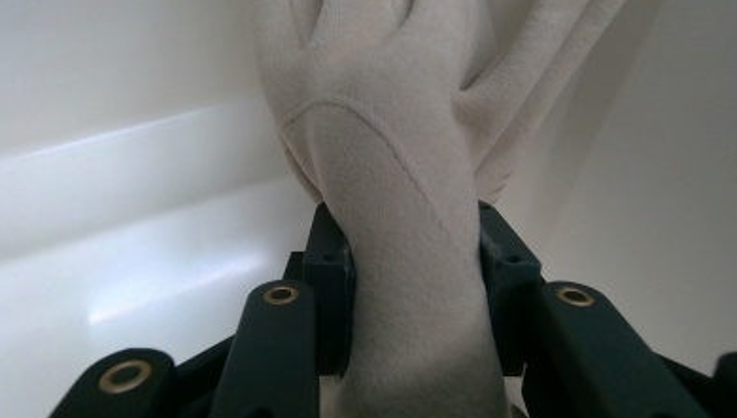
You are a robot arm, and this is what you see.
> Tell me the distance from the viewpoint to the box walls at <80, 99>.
17.4 cm.
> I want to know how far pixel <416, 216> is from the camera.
8.4 cm.
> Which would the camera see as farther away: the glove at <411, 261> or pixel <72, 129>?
Pixel <72, 129>.
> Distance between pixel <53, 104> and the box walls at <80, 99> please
1.0 cm.
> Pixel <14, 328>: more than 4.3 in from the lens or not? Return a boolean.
True
